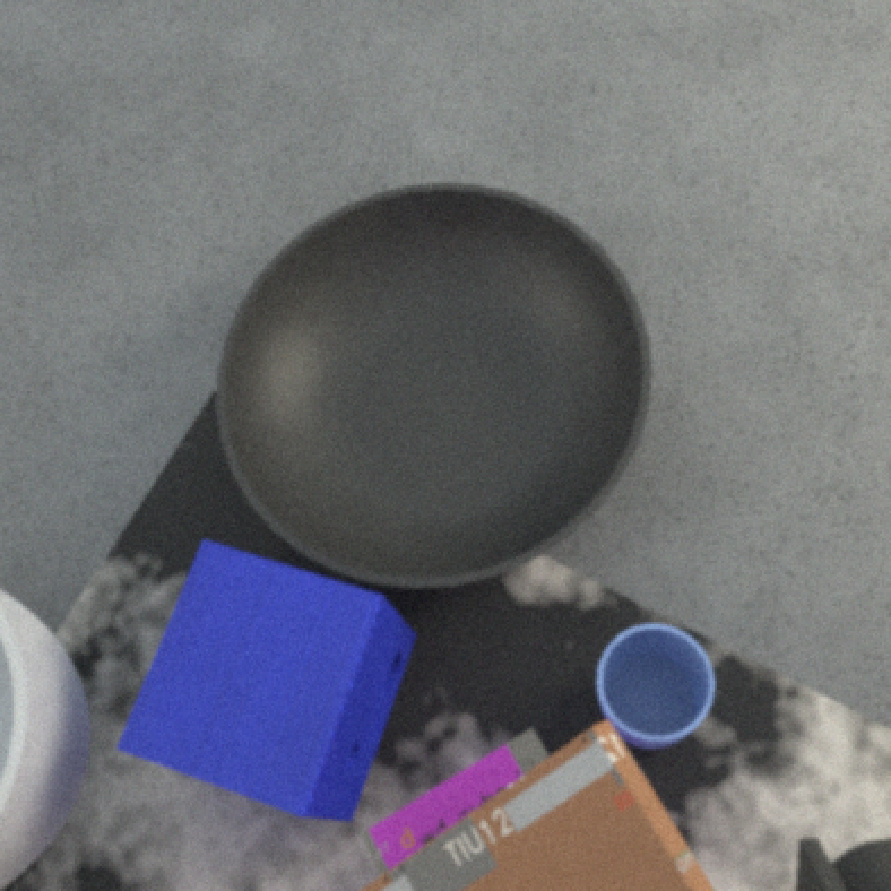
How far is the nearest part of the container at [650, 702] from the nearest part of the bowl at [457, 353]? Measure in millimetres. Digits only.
35
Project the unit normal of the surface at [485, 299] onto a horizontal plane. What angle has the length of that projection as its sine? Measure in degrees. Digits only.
29
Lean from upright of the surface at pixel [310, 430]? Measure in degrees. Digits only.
58
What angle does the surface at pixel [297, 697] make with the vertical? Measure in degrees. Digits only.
90
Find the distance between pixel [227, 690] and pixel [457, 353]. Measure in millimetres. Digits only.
156
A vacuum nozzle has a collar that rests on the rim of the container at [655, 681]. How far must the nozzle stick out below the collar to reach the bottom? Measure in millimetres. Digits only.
40
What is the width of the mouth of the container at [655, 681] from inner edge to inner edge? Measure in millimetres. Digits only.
31
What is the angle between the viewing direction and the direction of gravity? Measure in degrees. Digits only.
21
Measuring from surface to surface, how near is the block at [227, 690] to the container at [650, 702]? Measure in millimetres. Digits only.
65
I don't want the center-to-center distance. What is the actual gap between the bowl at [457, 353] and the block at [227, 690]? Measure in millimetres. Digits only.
7
